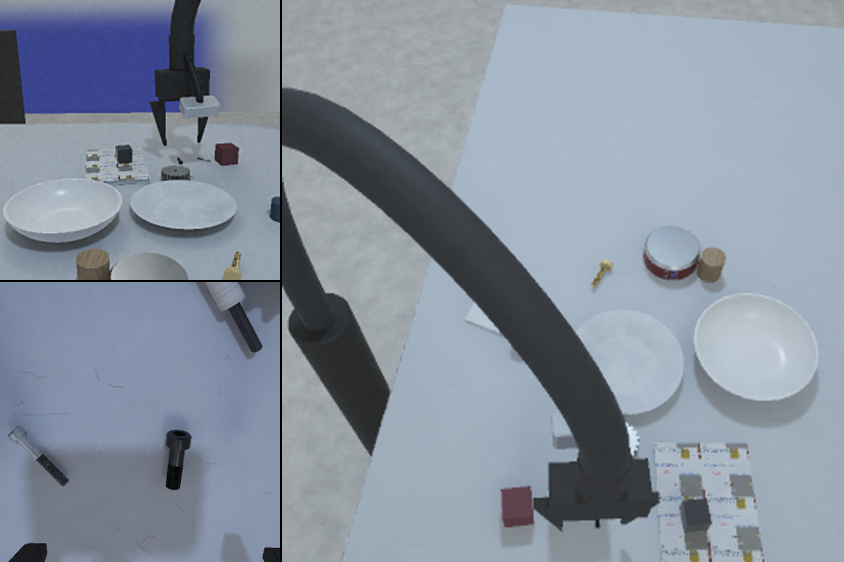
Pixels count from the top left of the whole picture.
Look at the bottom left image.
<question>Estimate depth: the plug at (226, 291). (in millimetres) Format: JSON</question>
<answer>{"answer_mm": 104}</answer>
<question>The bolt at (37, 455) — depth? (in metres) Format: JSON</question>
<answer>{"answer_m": 0.127}</answer>
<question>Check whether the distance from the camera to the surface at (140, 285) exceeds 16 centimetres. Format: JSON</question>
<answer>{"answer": false}</answer>
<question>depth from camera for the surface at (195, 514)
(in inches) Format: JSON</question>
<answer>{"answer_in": 5.6}</answer>
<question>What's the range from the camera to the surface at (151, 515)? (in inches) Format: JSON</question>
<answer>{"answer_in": 5.6}</answer>
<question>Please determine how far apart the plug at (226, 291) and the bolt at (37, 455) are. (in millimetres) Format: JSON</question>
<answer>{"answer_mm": 88}</answer>
